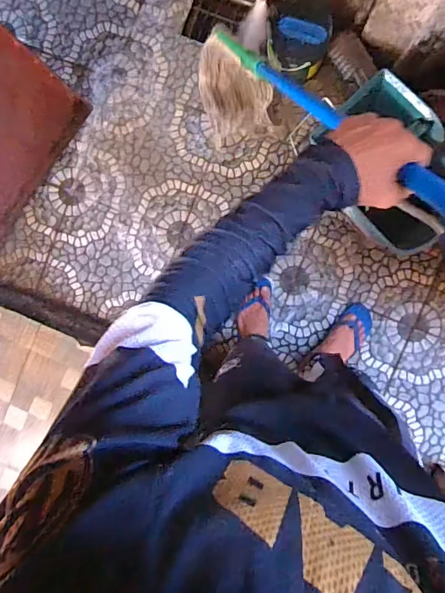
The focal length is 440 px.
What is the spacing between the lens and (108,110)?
4.528ft

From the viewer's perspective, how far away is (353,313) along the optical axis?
1400mm

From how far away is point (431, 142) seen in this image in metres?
1.024

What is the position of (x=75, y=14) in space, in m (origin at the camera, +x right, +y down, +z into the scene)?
(-0.471, -0.905, 1.334)

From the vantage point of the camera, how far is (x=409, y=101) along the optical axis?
99.2 cm

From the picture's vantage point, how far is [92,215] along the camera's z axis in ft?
4.668

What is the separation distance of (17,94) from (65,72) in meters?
0.378

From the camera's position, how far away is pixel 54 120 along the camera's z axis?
121.0 cm

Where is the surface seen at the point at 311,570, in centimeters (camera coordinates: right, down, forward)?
(4.3, 13.2, 22.2)

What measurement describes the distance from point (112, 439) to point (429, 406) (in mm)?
1379

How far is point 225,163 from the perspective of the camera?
1.391m

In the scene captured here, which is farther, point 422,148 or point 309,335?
point 309,335

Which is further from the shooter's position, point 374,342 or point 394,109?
point 374,342

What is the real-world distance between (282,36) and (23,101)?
0.721m

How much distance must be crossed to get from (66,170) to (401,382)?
4.194ft

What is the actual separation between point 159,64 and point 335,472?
1358 millimetres

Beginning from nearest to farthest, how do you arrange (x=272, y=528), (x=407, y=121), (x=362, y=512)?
(x=272, y=528)
(x=362, y=512)
(x=407, y=121)

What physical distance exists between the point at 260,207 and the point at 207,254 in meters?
0.071

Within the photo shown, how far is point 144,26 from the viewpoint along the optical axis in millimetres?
1339

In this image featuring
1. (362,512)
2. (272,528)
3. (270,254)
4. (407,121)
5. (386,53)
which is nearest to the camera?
(272,528)

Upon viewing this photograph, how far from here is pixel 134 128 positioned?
4.521 ft

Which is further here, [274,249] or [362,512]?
[274,249]

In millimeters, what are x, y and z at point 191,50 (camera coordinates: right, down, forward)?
(-99, -791, 1353)
